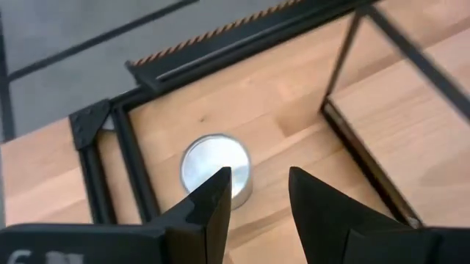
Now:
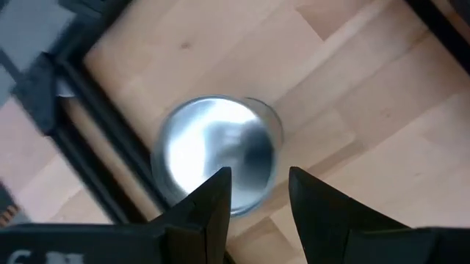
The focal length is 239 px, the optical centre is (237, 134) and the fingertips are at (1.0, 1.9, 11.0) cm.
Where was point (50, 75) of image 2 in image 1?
[105, 112]
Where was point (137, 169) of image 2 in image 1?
[139, 193]
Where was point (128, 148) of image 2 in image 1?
[140, 174]
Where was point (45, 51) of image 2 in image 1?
[109, 99]
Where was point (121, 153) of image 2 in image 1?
[131, 177]
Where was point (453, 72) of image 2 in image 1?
[355, 171]
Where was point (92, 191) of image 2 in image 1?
[91, 203]
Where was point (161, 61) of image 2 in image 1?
[183, 126]
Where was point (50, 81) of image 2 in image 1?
[103, 116]
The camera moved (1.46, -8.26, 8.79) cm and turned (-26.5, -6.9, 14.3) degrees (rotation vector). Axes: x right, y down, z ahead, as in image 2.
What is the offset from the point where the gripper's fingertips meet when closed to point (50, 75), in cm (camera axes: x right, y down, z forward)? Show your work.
In image 1: (105, 112)
Lens distortion: small
With the camera's turn undone = (105, 112) rotated by (26.5, 6.9, -14.3) degrees = (111, 28)
Shift in x = 111 - 50 = 61 px
Pixels from centre = 111 - 237 = -126 px
Depth = (focal length × move right - pixels from centre × move ahead) / shift = (239 × 1.46 - (-126) × 8.79) / 61 = (348.94 - (-1107.54)) / 61 = 1456.48 / 61 = 23.9 cm
Right of the camera ≈ -19.0 cm
Down from the camera ≈ -6.1 cm
Offset = (right, down, depth) - fingertips = (-19.0, -6.1, 23.9) - (1.0, 1.9, 11.0) = (-20.0, -8.0, 12.9) cm
Between the fingers? no
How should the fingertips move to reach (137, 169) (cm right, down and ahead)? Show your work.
In image 1: (139, 193)
Lens distortion: small
With the camera's turn undone = (139, 193) rotated by (26.5, 6.9, -14.3) degrees = (176, 99)
Shift in y = 99 - 169 = -70 px
Pixels from centre = 99 - 134 = -35 px
Depth = (focal length × move down - pixels from centre × move ahead) / shift = (239 × (-8.26) - (-35) × 8.79) / (-70) = (-1974.14 - (-307.65)) / (-70) = -1666.49 / (-70) = 23.8 cm
Right of the camera = (x - centre x) × depth / focal length = (137 - 237) × 23.8 / 239 = -10.0 cm
Down from the camera = (y - centre y) × depth / focal length = (169 - 134) × 23.8 / 239 = 3.5 cm
Offset = (right, down, depth) - fingertips = (-10.0, 3.5, 23.8) - (1.0, 1.9, 11.0) = (-11.0, 1.6, 12.8) cm
Between the fingers? no
